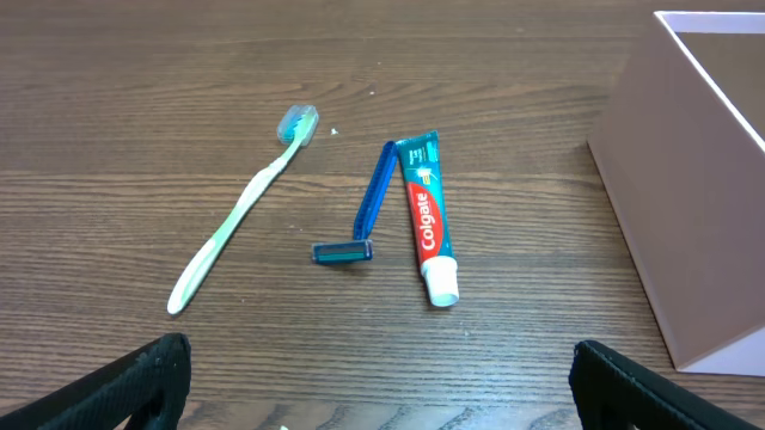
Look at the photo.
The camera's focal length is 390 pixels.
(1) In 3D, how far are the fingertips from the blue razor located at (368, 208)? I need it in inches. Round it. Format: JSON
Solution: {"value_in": 7}
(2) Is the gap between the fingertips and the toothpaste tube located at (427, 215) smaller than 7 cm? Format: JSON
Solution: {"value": false}
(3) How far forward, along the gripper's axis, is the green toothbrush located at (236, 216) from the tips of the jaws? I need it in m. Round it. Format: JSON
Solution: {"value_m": 0.17}
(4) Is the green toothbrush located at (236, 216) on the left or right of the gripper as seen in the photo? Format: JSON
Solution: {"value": "left"}
